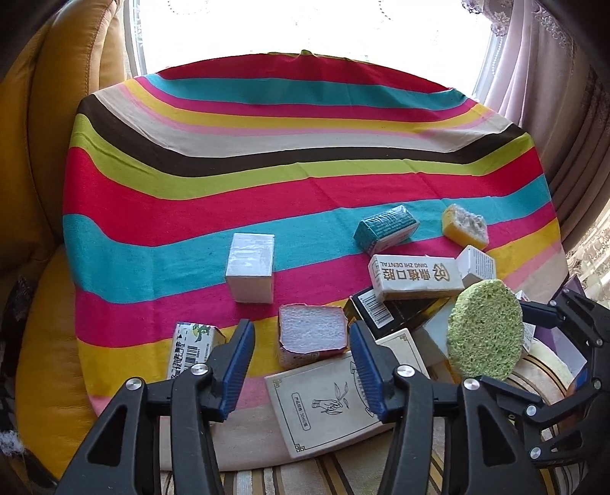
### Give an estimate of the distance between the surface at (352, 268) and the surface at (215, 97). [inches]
16.6

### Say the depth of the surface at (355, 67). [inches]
15.5

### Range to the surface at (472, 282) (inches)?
7.2

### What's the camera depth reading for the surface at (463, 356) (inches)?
4.5

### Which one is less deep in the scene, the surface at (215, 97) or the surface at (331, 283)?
surface at (331, 283)

